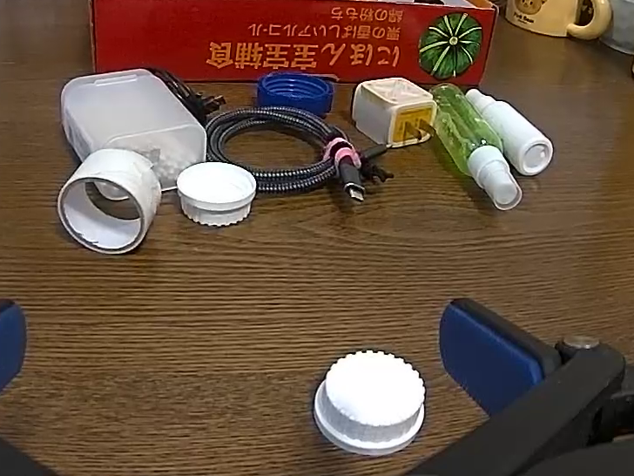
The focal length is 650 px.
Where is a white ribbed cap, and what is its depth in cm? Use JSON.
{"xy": [369, 402], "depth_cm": 21.3}
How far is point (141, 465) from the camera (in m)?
0.203
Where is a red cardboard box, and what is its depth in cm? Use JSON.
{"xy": [291, 51], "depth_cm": 50.3}
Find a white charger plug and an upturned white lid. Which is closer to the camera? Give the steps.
White charger plug: pixel (393, 110), depth ≈ 40.9 cm
Upturned white lid: pixel (217, 195), depth ≈ 33.2 cm
Depths: 33.2 < 40.9
Closer: upturned white lid
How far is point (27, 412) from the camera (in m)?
0.219
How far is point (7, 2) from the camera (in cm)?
71.0
